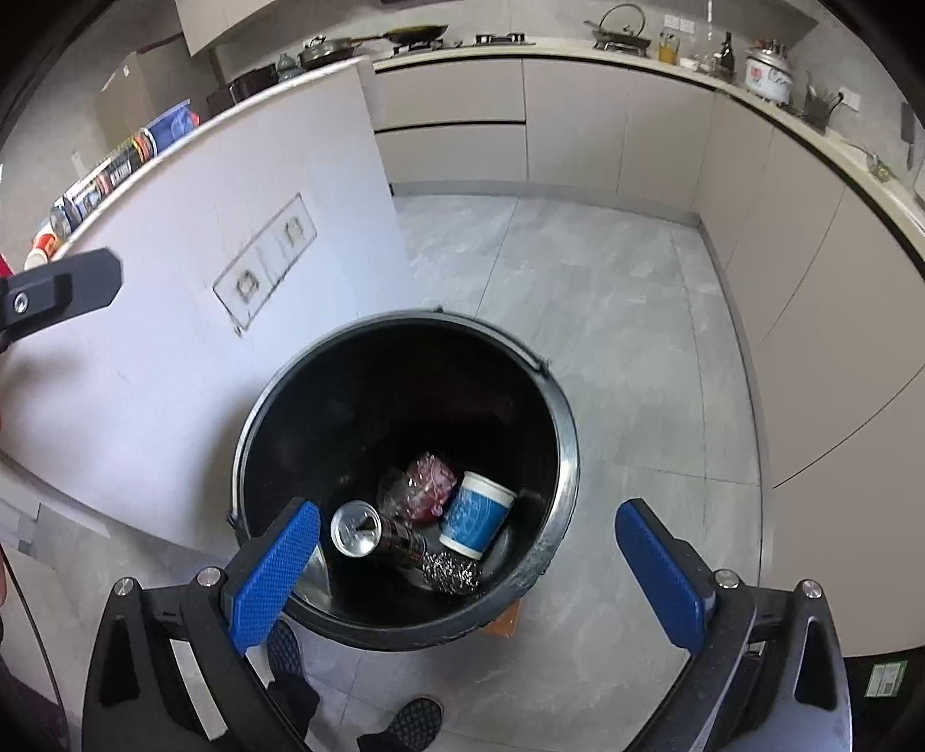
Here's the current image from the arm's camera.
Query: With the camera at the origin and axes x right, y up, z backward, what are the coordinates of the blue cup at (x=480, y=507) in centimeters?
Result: 1.6, -11.6, -37.2
